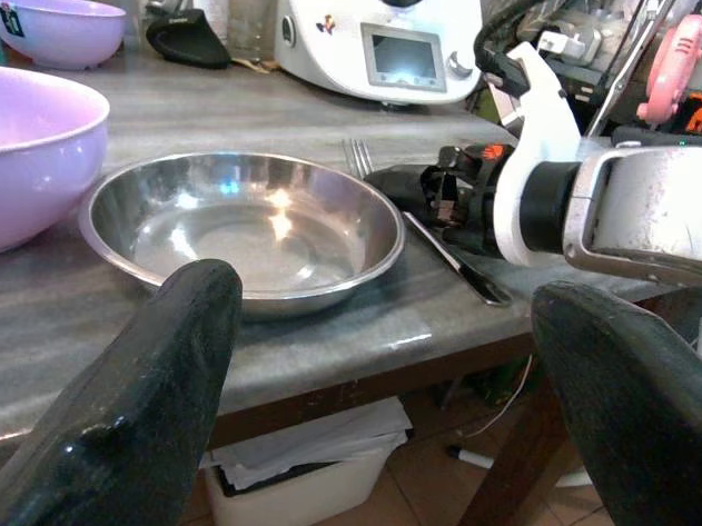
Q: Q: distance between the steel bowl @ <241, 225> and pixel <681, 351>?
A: 235 mm
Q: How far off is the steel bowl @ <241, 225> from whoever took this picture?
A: 269 mm
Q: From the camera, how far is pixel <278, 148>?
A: 405 mm
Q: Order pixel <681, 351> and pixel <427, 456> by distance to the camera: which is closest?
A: pixel <681, 351>
